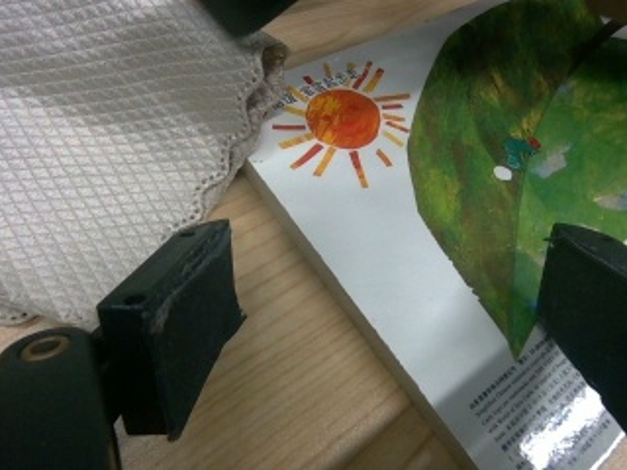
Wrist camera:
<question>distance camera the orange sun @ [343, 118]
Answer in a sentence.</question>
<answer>Its depth is about 12.2 centimetres.</answer>
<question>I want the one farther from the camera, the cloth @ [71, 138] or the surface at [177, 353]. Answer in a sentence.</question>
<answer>That would be the cloth @ [71, 138].</answer>
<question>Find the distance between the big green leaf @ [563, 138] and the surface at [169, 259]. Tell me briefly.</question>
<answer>Approximately 11.8 centimetres.</answer>
